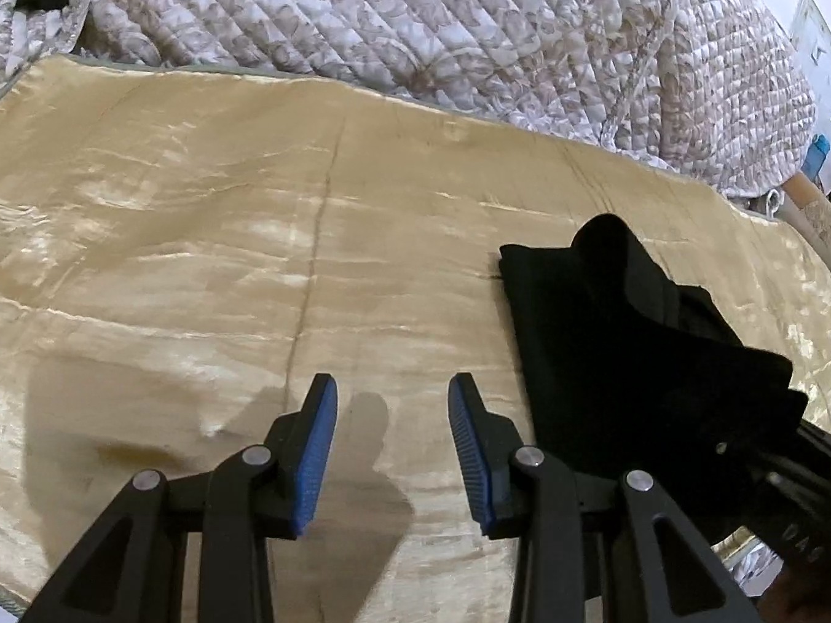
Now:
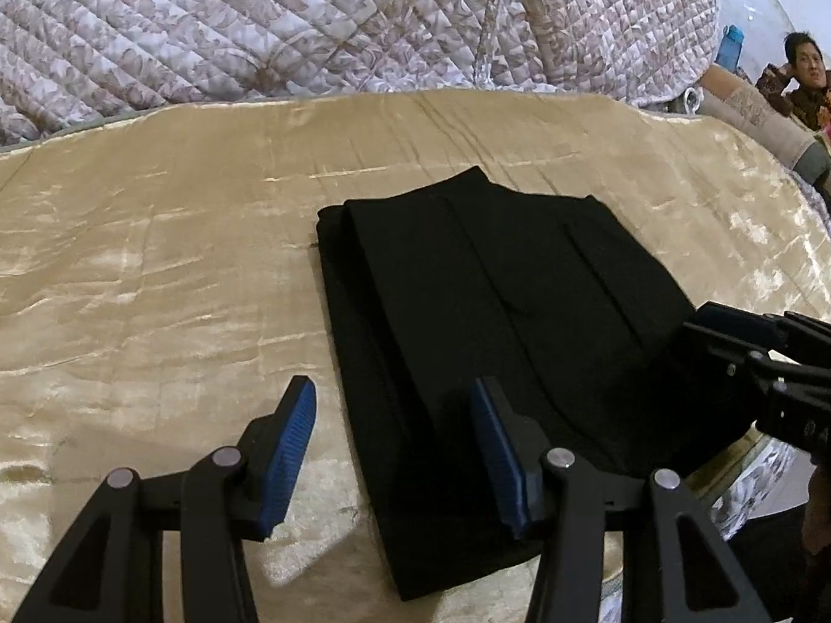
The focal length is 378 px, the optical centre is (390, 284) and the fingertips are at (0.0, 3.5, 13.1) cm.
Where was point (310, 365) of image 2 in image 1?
[494, 395]
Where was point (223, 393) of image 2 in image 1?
[425, 412]
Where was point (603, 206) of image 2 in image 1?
[709, 299]
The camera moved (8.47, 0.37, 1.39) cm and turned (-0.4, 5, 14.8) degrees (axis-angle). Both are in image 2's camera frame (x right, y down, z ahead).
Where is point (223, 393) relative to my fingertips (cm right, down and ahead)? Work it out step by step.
Same point in image 1: (425, 412)
Lens distortion: too large to triangulate
Depth ~ 14.4 cm
Right of the camera ~ -7.0 cm
Down from the camera ~ 4.6 cm
Offset = (right, down, depth) - fingertips = (-7.0, 4.6, 14.4) - (0.0, 3.5, 13.1) = (-7.0, 1.1, 1.3) cm
If I closed now, would that point be between the fingertips? no
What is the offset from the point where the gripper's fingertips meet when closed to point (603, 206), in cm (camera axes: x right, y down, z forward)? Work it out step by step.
Same point in image 1: (709, 299)
Lens distortion: too large to triangulate
Depth ~ 24.6 cm
Right of the camera ~ 15.9 cm
Down from the camera ~ -5.8 cm
Offset = (right, down, depth) - fingertips = (15.9, -5.8, 24.6) - (0.0, 3.5, 13.1) = (15.9, -9.3, 11.5) cm
If I closed now, would that point be between the fingertips? no
